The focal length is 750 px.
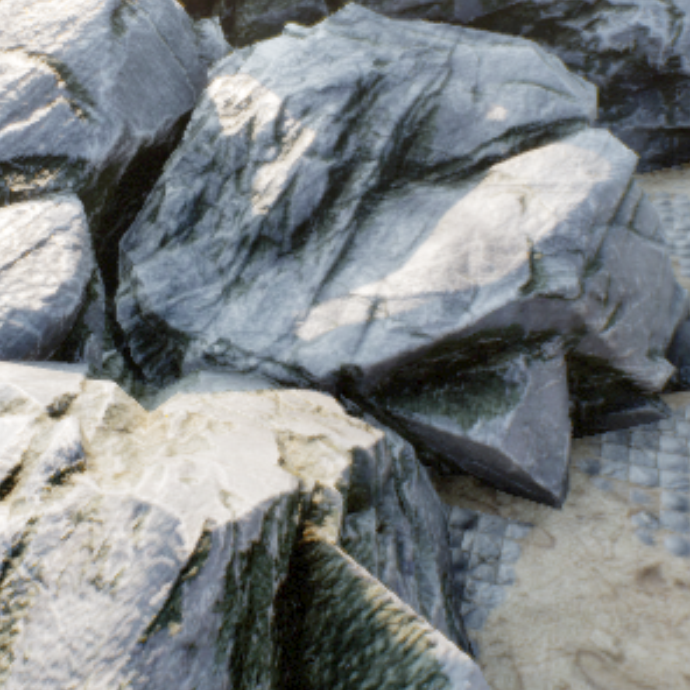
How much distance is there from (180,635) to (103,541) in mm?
622

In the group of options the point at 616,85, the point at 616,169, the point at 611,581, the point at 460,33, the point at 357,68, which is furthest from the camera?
the point at 616,85

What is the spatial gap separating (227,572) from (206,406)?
8.50ft

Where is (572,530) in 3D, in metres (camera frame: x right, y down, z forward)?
(1.99, 1.61, 7.95)

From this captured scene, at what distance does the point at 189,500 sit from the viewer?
12.6ft

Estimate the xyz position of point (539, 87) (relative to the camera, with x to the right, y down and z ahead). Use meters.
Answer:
(2.47, -3.38, 9.95)

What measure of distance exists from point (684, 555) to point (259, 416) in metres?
3.97

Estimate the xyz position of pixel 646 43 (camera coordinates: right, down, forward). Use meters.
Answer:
(4.74, -4.91, 12.51)

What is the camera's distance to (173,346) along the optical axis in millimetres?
8715

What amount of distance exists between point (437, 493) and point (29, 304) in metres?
4.56

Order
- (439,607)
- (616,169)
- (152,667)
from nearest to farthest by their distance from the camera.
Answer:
(152,667)
(439,607)
(616,169)

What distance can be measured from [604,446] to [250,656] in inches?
228

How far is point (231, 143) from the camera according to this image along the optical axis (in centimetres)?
966

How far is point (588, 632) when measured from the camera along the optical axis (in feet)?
23.5

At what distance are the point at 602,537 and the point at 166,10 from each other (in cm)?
894

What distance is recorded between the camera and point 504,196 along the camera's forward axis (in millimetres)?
8731

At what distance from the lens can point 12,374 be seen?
17.6 ft

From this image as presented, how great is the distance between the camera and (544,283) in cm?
776

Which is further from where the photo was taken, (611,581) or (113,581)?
(611,581)

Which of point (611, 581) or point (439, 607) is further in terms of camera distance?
point (611, 581)

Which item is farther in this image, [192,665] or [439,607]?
[439,607]

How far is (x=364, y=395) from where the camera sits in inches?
309

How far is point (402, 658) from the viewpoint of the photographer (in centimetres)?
418
